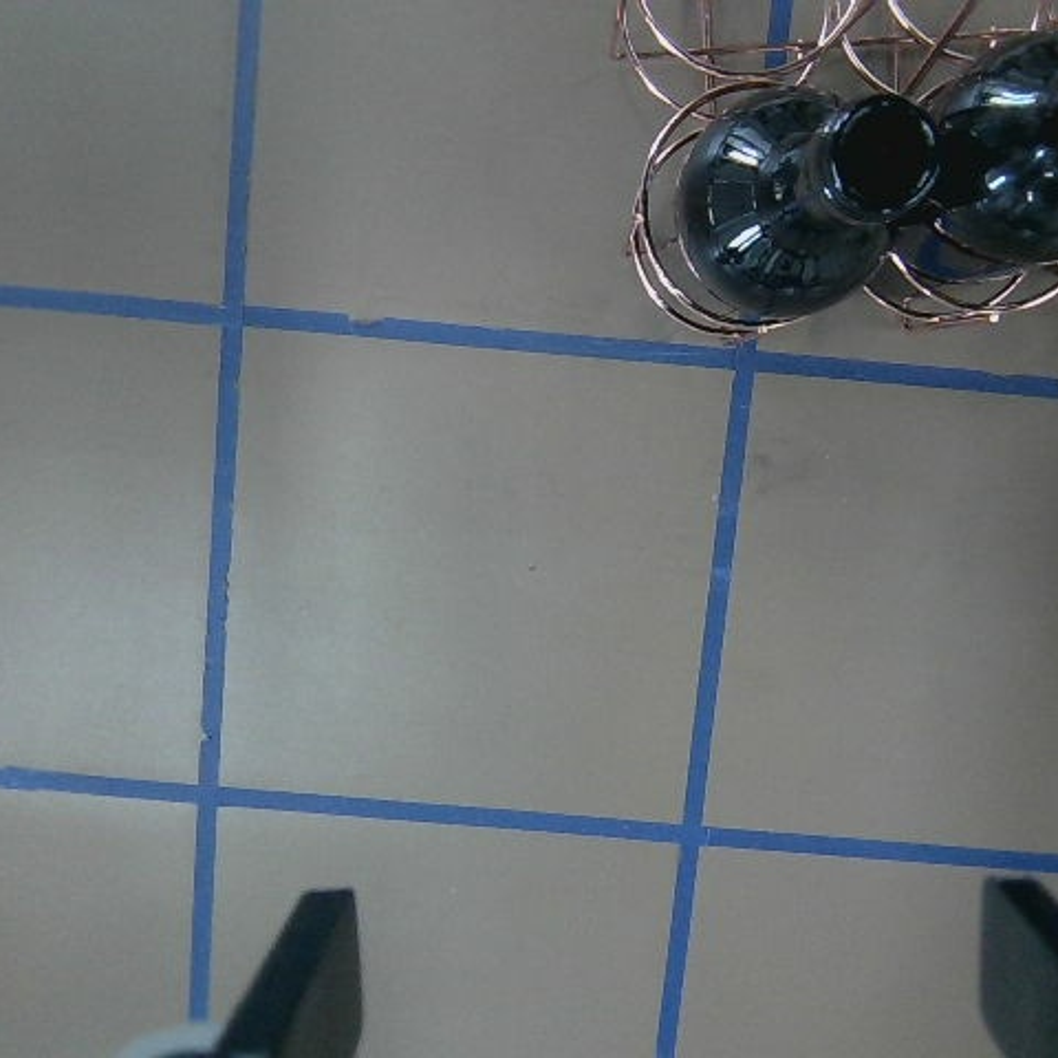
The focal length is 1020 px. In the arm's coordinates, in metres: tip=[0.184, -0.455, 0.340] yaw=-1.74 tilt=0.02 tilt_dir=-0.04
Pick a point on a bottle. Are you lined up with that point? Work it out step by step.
Bottle: at (799, 181)
Where the gripper would land: (615, 596)
Gap right in the picture ≈ 0.043 m
Gap up in the picture ≈ 0.137 m
Picture right, in the arm's axes = (cos(yaw), sin(yaw)) = (cos(-1.74), sin(-1.74)) = (-0.168, -0.986)
Picture up, in the arm's axes = (-sin(yaw), cos(yaw)) = (0.986, -0.168)
Move = gap right × picture right + gap up × picture up = 0.043 × (-0.168, -0.986) + 0.137 × (0.986, -0.168) = (0.128, -0.065) m
Target = tip + move = (0.184, -0.455) + (0.128, -0.065) = (0.312, -0.520) m
Distance to move = √(0.128² + (-0.065)²) = 0.144 m
Lined up (within 0.02 m)? 0.144 ≥ 0.02, so no
